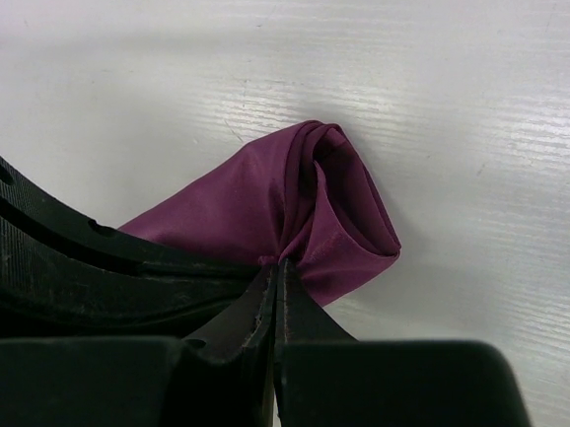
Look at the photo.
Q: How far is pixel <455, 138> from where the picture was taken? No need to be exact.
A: 0.15 meters
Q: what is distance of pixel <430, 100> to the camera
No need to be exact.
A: 0.16 meters
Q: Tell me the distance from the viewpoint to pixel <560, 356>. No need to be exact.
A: 0.15 meters
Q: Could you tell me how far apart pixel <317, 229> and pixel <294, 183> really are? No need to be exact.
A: 0.02 meters
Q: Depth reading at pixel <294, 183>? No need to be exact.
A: 0.15 meters
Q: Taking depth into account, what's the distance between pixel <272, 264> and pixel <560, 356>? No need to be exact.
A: 0.12 meters
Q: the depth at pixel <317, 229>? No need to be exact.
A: 0.14 meters
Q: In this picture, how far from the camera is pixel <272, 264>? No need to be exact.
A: 0.14 meters
